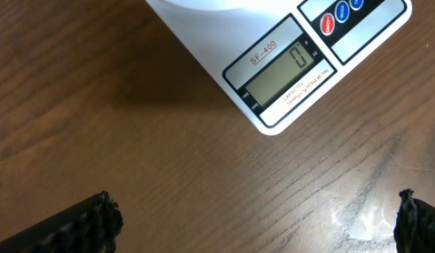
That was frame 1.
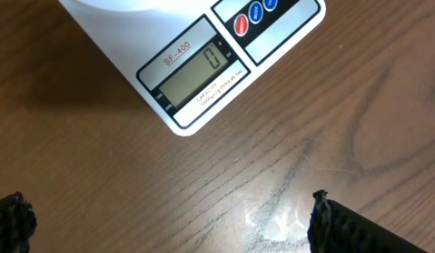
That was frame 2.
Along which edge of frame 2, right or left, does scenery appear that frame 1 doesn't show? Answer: right
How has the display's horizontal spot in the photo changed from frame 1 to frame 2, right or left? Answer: left
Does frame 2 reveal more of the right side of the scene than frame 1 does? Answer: yes
